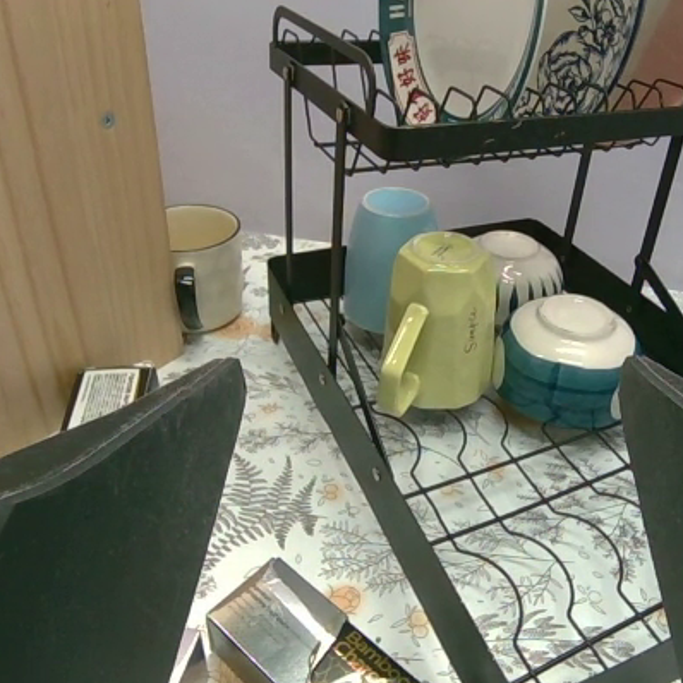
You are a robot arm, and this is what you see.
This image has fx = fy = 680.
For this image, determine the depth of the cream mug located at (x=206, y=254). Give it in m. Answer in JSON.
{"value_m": 0.540}
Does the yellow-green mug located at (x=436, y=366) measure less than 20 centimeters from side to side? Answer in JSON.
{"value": true}
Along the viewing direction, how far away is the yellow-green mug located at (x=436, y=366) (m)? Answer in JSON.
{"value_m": 0.467}
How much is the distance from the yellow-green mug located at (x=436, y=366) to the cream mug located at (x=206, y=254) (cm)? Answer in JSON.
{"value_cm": 21.4}
